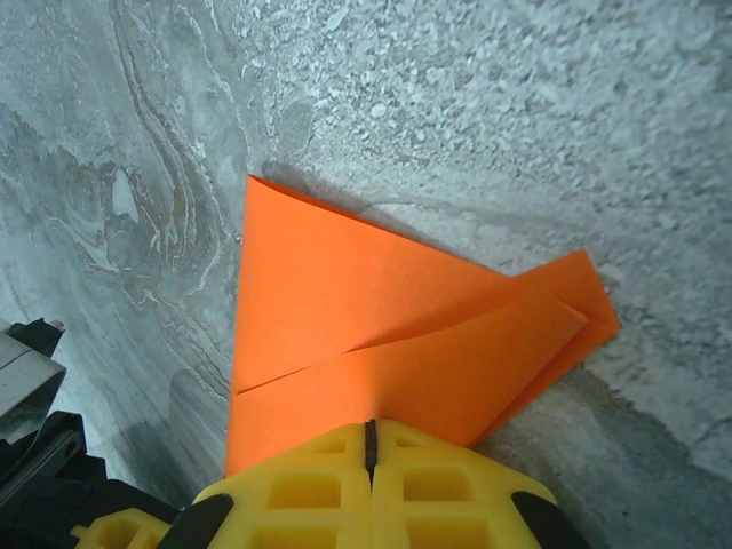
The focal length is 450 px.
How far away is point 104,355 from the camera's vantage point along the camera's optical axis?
0.204 meters

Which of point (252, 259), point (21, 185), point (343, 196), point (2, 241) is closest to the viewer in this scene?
point (343, 196)

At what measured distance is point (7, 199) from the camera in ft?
0.896

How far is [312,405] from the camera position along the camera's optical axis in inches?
4.18

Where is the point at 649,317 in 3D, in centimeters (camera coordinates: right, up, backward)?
(3.8, -0.6, -5.9)

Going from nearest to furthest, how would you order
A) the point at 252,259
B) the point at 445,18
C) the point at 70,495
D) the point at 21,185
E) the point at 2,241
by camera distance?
1. the point at 445,18
2. the point at 252,259
3. the point at 70,495
4. the point at 21,185
5. the point at 2,241

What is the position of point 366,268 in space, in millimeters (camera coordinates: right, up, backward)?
(0, 1, -89)

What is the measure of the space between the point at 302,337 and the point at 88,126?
0.447ft

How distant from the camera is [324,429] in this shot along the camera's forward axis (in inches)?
4.13

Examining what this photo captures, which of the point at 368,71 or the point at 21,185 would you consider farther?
the point at 21,185

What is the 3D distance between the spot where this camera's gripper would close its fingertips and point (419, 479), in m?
0.023

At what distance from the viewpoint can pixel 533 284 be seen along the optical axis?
0.069m

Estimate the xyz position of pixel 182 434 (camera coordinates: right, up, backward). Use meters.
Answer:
(-0.068, -0.058, -0.162)

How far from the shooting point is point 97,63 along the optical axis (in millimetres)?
158

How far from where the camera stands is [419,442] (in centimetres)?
8.0

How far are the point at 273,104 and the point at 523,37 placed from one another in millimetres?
57

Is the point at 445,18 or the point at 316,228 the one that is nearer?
the point at 445,18

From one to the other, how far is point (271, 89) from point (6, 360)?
3.74 inches

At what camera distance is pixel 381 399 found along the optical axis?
3.61 inches

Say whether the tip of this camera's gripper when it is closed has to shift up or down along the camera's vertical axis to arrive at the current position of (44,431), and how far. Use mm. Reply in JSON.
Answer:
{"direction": "down", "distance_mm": 23}

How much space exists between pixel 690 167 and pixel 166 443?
0.612 ft

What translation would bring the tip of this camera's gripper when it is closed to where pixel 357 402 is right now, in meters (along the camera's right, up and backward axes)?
(-0.003, 0.008, -0.003)

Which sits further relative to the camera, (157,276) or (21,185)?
(21,185)

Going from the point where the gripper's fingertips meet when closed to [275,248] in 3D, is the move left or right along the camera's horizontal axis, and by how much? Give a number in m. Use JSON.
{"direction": "left", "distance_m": 0.023}

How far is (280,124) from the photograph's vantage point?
0.100m

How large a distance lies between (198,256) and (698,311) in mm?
121

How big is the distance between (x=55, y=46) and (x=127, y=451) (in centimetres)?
17.8
